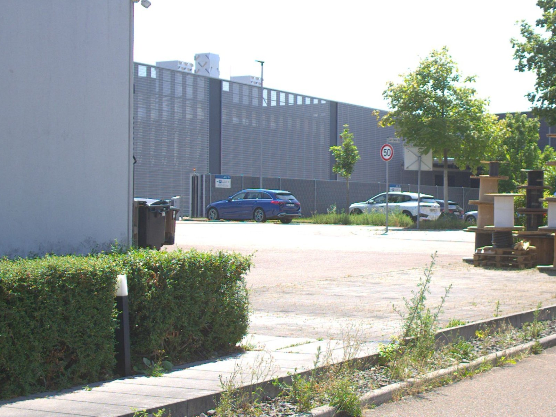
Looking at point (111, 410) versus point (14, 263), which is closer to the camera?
point (111, 410)

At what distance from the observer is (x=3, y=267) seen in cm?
777

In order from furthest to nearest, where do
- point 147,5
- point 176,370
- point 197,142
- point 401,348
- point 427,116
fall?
point 197,142 > point 427,116 > point 147,5 > point 401,348 > point 176,370

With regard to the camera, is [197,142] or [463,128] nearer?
[463,128]

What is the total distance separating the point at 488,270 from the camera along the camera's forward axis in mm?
22581

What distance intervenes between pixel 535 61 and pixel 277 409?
1200 inches

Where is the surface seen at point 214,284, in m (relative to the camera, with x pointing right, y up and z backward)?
(-0.50, -0.60, -9.48)

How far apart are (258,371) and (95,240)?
6.73 ft

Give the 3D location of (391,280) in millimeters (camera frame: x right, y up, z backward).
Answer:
(1886, -1189, -19701)

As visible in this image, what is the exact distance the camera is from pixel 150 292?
887 cm

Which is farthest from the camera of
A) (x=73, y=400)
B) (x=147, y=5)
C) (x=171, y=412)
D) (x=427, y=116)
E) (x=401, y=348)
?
(x=427, y=116)

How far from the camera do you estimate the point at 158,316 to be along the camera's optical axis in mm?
8906

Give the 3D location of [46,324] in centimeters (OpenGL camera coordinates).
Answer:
(-151, -75, -777)

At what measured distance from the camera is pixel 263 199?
168 ft

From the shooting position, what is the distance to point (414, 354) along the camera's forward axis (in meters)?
9.87

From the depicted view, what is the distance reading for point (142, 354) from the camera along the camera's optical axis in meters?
8.88

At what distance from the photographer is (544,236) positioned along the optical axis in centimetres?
2417

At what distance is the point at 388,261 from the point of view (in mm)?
24629

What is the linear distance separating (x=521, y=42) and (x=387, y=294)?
21.3 metres

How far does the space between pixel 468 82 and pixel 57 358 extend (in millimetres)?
38842

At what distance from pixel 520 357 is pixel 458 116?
35.2m

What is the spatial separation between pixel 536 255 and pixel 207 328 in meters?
14.9

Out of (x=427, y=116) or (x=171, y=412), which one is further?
(x=427, y=116)
